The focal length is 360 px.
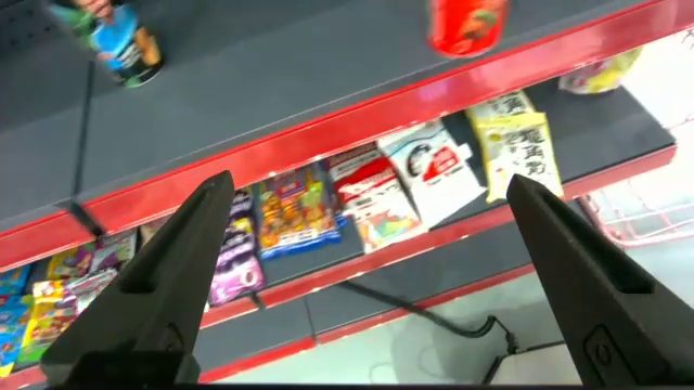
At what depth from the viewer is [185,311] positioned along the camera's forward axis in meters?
0.087

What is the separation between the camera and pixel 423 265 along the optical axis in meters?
1.054

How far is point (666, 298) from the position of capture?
7.9cm

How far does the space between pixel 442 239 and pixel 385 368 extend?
55.1 cm

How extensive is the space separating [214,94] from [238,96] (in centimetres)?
3.0

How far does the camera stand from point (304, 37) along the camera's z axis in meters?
0.381

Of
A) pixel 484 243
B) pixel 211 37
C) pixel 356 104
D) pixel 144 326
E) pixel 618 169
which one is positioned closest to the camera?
pixel 144 326

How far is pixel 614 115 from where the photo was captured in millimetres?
727

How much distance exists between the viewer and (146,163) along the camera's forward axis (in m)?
0.336

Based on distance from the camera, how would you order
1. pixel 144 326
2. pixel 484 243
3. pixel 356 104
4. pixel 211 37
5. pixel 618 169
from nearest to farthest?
pixel 144 326 < pixel 356 104 < pixel 211 37 < pixel 618 169 < pixel 484 243

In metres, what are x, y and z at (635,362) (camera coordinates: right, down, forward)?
(0.059, 0.033, 0.073)

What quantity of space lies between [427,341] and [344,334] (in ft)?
0.821

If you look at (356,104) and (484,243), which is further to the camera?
(484,243)

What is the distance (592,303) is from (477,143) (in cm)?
70.4

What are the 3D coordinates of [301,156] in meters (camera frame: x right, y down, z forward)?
(-0.044, -0.044, 0.344)

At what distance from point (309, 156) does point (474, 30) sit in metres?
0.181

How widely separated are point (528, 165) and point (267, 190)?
20.51 inches

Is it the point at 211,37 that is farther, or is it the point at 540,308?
the point at 540,308

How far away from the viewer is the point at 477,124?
2.461 feet

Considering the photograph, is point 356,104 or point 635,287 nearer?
point 635,287

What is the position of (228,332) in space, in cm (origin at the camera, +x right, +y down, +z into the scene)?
(-35.9, 39.2, 106.8)

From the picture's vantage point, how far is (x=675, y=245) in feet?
3.552

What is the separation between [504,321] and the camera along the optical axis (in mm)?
1055
